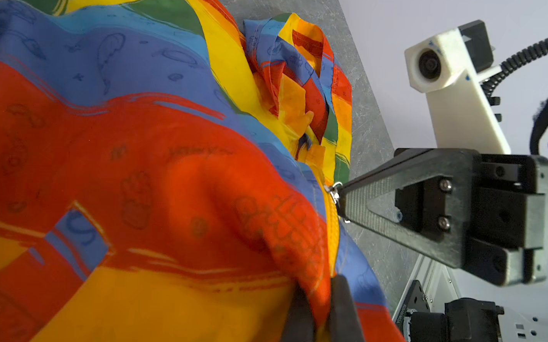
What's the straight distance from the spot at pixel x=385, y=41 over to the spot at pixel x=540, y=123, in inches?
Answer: approximately 21.8 in
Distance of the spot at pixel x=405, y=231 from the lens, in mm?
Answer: approximately 135 mm
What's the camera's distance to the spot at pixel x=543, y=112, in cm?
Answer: approximately 14.2 cm
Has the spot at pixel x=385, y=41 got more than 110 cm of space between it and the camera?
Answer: no
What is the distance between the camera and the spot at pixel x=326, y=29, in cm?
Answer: approximately 54.0 cm
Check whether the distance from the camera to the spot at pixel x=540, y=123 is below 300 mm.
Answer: yes
